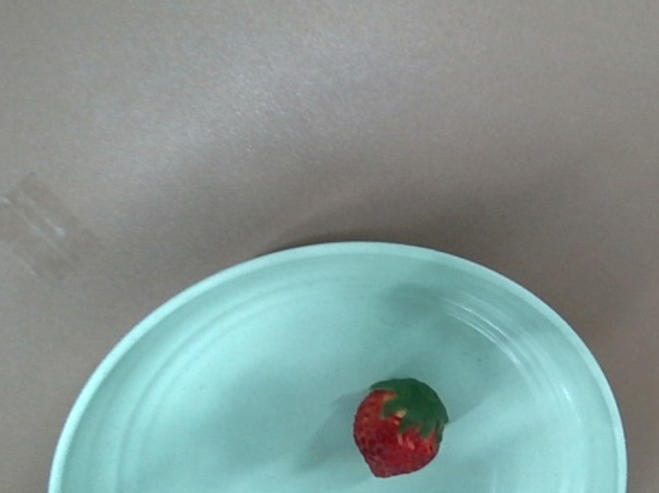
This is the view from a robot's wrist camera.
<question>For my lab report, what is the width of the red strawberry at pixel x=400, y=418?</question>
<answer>The red strawberry at pixel x=400, y=418 is approximately 3.3 cm in width.</answer>
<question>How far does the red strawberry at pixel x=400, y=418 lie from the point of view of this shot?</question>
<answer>The depth of the red strawberry at pixel x=400, y=418 is 18.1 cm.</answer>
